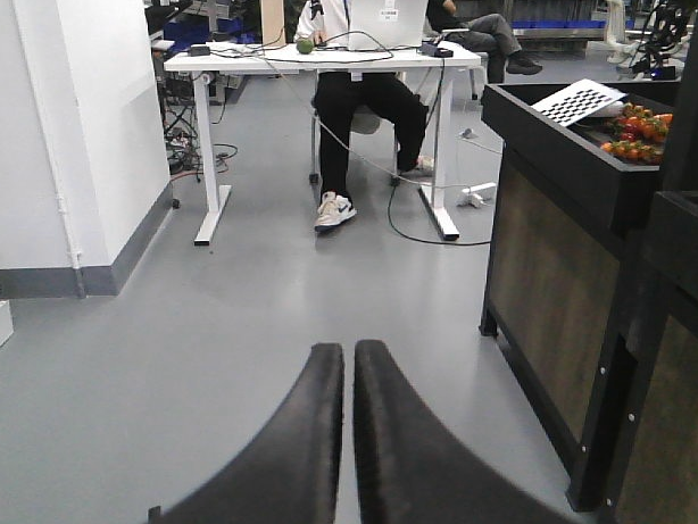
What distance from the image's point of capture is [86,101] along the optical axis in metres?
1.748

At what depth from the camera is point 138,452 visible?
1.330 meters

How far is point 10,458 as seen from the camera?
1.325 metres

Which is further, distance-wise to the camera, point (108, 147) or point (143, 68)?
point (143, 68)

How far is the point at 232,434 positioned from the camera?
137.5 cm

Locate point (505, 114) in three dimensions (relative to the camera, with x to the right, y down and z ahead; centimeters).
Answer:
(38.5, -36.4, 137.2)

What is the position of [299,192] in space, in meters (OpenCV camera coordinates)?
(-0.255, -0.357, 2.869)

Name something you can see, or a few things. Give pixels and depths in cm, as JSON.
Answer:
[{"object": "white desk", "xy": [324, 59], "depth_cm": 209.5}, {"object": "person", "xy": [347, 115], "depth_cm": 263.4}]

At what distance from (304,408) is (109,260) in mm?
2013

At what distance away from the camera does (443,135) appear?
8.022 ft

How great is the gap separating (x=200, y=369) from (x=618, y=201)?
3.837 ft

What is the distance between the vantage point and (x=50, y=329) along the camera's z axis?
179.6 centimetres

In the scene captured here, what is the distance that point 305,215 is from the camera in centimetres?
259.6

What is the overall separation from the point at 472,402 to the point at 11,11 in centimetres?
167.3

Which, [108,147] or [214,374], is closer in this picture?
[214,374]

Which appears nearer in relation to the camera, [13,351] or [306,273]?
[13,351]

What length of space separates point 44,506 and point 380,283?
47.14 inches

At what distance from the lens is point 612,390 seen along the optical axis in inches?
39.77
